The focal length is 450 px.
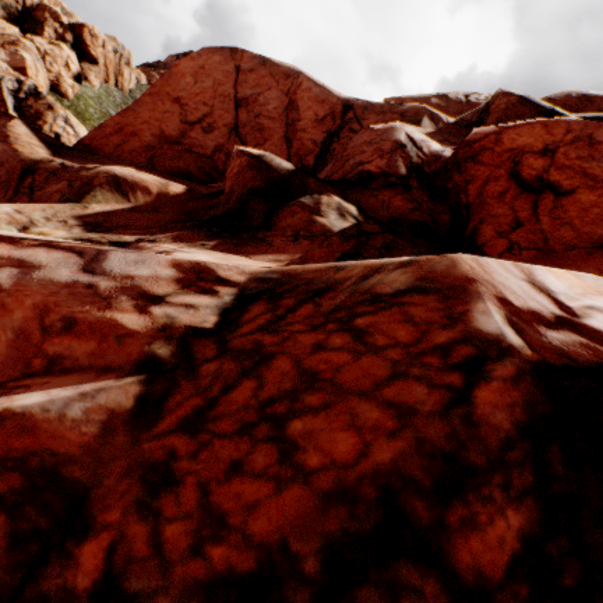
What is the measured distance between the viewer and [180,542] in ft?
10.9

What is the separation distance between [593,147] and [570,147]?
617mm

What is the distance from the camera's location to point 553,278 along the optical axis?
547cm

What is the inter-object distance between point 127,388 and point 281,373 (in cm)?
154

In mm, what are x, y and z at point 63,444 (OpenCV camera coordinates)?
(-2105, 1249, 3981)

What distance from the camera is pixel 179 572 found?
3.16 m

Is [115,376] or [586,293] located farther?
[586,293]

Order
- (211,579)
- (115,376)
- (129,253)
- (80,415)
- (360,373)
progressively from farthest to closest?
(129,253) → (115,376) → (80,415) → (360,373) → (211,579)

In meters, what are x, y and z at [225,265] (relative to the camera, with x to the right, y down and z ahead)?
(-1.09, -0.53, 6.33)

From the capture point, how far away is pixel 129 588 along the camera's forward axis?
3.16 meters

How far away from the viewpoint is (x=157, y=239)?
12326 millimetres

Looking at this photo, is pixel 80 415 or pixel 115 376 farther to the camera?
pixel 115 376

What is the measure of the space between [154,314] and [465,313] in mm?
3396

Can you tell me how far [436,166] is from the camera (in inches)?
680

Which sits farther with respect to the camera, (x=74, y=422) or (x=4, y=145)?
(x=4, y=145)

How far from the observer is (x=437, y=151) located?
18.1 metres

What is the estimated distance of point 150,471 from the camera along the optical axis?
12.7 feet

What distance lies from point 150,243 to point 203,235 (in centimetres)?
169

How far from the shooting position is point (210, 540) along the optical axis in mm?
3274

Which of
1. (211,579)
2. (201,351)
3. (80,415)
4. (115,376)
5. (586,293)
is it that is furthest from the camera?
(586,293)

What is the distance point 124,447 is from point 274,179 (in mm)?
12573

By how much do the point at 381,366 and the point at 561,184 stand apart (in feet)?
38.6

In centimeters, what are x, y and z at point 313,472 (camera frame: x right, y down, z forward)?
(8, 124, 339)
